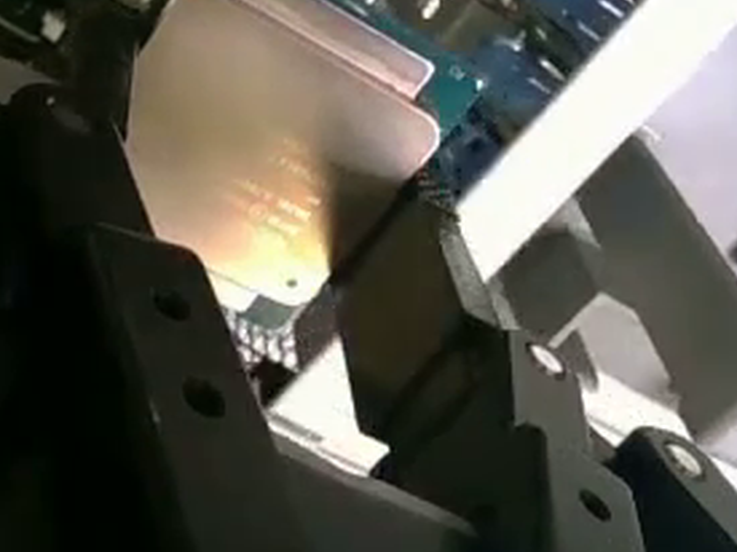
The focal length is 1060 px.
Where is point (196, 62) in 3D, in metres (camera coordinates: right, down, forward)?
(-0.023, -0.028, 0.136)

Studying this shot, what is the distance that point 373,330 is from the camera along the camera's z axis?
0.147 metres

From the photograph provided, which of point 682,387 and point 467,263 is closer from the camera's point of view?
point 467,263

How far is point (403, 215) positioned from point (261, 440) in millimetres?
77

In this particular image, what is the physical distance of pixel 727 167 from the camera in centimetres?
41.1

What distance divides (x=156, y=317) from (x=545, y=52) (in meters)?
0.153

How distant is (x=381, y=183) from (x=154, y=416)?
8.3 cm

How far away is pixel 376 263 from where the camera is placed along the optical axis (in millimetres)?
152

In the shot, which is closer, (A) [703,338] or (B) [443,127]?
(B) [443,127]

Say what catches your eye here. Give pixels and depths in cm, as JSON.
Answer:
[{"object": "cpu", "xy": [277, 148], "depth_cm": 14.5}]

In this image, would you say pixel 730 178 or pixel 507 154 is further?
pixel 730 178

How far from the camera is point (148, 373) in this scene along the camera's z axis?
0.077m

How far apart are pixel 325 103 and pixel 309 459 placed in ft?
0.215

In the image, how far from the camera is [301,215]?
0.494 feet

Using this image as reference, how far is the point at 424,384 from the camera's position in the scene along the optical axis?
13.3 cm

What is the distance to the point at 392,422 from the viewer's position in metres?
0.135

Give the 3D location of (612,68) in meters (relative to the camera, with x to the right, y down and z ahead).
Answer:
(0.042, -0.036, 0.188)

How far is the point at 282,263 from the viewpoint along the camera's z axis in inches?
6.04
